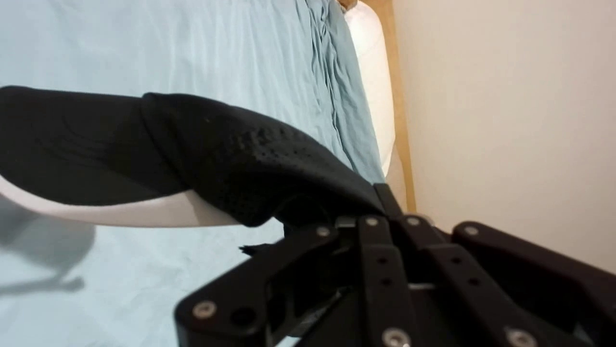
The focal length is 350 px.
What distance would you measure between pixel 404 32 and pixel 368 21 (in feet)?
0.850

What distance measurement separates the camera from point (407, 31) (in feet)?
4.641

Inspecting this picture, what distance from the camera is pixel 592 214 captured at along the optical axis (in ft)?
4.537

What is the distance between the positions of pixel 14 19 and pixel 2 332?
0.970 ft

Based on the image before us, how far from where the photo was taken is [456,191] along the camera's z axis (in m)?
1.609

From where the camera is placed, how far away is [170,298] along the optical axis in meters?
0.504

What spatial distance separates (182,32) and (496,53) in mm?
1220

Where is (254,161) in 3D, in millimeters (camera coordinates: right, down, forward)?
(-21, -5, 132)

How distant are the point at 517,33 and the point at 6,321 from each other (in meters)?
1.544

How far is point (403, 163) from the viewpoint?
1632 mm

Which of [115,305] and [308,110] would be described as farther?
[308,110]

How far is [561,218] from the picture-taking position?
144.5 cm

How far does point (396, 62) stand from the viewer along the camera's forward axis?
1.461 metres

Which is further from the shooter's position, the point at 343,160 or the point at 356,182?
the point at 343,160

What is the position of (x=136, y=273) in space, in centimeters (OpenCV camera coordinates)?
(-22.3, 12.8, 45.6)

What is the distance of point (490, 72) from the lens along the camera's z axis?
4.478 feet

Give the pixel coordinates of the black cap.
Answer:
(231, 149)
